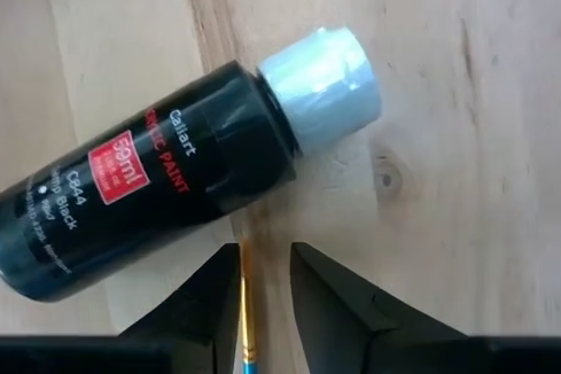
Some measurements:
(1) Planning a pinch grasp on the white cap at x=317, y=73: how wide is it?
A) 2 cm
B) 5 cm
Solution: A
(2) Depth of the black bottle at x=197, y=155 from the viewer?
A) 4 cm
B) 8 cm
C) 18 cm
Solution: B
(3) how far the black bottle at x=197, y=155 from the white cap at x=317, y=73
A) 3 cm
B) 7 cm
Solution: A
